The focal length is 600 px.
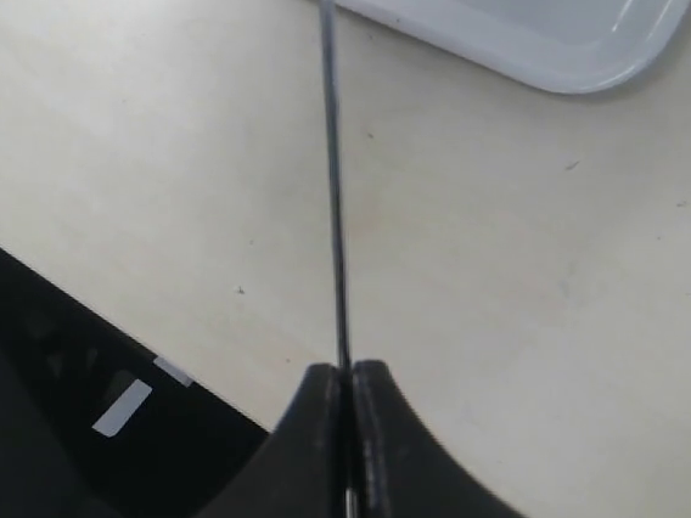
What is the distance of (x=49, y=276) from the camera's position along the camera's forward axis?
29.4cm

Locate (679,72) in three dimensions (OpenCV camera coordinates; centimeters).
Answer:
(11.7, -6.5, 21.1)

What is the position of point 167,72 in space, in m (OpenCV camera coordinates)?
(-0.079, -0.083, 0.266)

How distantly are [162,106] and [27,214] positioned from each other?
91 millimetres

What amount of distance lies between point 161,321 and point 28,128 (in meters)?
0.114

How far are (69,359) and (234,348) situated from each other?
0.110 m

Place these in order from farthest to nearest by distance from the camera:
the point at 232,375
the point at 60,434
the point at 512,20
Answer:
the point at 60,434, the point at 232,375, the point at 512,20

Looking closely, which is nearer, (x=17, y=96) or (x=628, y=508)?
(x=628, y=508)

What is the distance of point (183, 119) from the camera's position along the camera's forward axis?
0.266 m

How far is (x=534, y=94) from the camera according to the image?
0.738ft

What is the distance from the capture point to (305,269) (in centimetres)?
25.8

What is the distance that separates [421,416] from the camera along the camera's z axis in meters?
0.251

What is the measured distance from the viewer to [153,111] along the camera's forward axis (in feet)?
0.884

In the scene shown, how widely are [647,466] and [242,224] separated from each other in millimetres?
187

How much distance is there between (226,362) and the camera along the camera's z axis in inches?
10.75

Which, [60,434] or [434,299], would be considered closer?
[434,299]

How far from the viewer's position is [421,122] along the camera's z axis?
0.779 ft

